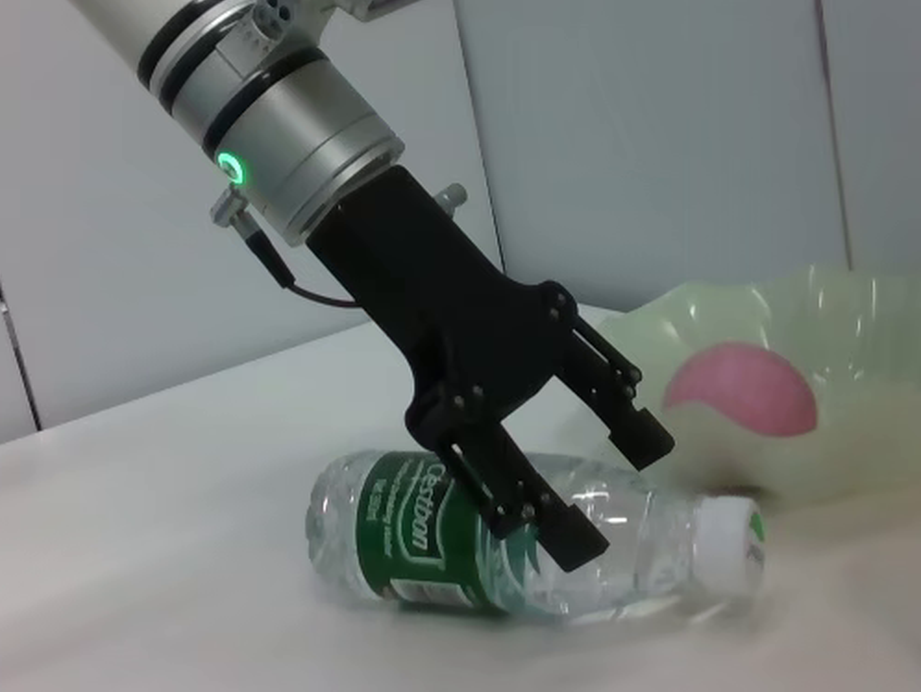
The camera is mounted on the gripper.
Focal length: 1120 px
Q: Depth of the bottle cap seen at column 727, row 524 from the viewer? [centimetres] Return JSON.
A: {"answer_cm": 39}
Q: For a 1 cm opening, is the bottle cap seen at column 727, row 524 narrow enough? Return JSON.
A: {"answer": false}
